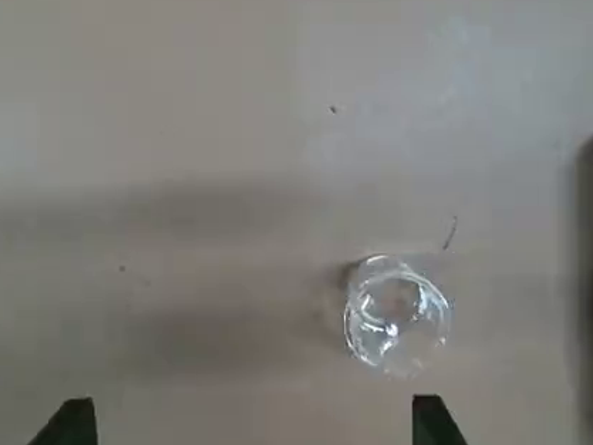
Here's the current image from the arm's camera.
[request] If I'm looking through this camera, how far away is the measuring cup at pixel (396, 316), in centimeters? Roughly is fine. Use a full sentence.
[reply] The measuring cup at pixel (396, 316) is at a depth of 32 centimeters.
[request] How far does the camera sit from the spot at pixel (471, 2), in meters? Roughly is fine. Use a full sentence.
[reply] From the lens, the spot at pixel (471, 2) is about 0.30 meters away.
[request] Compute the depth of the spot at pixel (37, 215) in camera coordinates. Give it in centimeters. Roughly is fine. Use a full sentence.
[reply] The spot at pixel (37, 215) appears at a camera distance of 32 centimeters.
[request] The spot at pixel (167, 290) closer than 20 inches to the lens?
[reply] Yes
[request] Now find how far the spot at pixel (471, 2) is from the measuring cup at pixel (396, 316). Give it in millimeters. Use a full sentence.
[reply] The 3D distance between the measuring cup at pixel (396, 316) and the spot at pixel (471, 2) comes to 181 millimeters.
